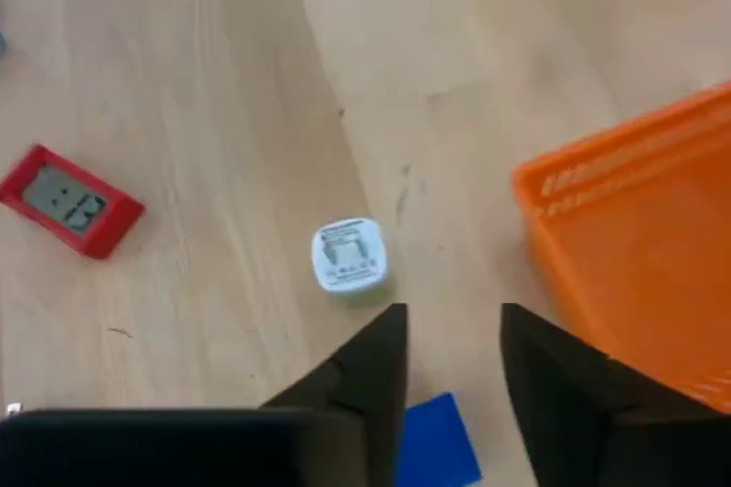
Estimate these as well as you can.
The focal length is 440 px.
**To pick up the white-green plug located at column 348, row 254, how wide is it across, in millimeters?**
Approximately 31 mm.

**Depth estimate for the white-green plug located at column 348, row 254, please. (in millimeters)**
Approximately 178 mm.

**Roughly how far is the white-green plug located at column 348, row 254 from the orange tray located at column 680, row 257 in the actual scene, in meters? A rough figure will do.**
Approximately 0.15 m.

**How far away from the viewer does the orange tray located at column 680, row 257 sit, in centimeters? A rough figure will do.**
Approximately 20 cm.

